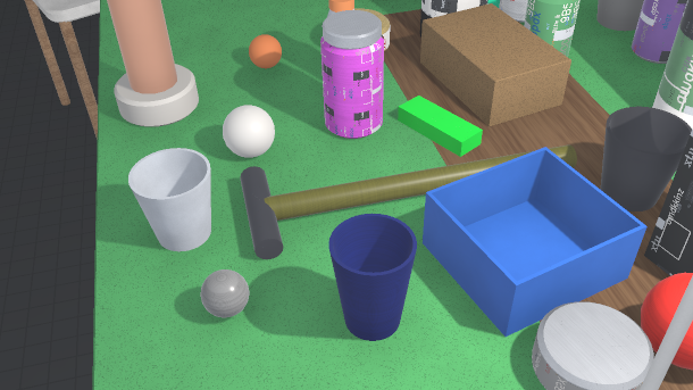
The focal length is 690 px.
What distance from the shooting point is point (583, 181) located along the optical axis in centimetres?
62.2

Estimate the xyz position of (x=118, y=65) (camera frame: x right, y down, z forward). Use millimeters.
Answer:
(-305, -173, 925)

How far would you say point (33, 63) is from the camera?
2381 millimetres

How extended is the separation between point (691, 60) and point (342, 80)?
35.4 centimetres

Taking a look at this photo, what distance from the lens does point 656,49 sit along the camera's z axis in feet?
2.882

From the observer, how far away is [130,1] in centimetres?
72.9

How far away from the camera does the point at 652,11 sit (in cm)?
85.9

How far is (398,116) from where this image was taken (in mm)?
806

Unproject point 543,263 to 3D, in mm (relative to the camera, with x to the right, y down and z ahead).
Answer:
(179, 62, 628)

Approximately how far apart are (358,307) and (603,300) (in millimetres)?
221

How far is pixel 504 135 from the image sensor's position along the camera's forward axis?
782 millimetres

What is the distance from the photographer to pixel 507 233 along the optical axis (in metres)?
0.658

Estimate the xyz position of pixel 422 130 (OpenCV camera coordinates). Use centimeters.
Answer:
(8.6, -7.3, 78.4)

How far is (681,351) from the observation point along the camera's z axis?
51.0cm
